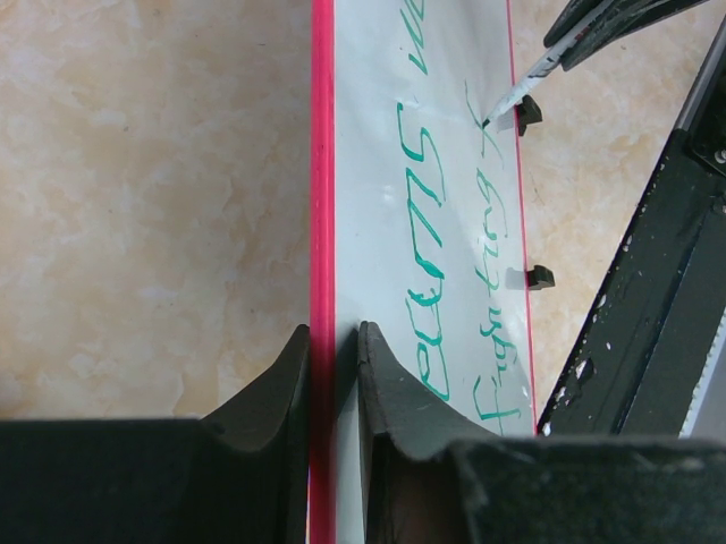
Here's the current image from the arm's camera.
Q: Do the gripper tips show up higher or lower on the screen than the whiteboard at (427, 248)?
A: Lower.
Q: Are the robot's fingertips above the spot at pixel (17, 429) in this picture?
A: Yes.
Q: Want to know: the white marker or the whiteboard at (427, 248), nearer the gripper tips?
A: The whiteboard.
